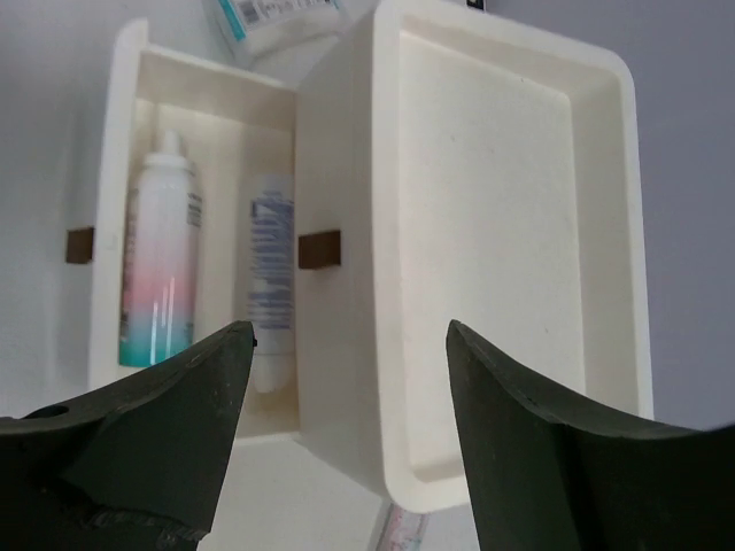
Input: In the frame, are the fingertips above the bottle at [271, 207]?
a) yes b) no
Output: b) no
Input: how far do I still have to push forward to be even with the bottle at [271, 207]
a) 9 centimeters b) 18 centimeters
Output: b) 18 centimeters
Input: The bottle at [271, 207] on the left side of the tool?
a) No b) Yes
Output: b) Yes
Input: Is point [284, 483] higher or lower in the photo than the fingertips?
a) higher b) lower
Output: b) lower
